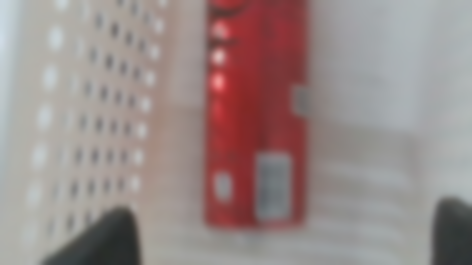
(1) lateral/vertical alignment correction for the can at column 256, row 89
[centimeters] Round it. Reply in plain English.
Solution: The in-plane displacement between the gripper axis and the can at column 256, row 89 amounts to 1 cm to the left and 0 cm up.
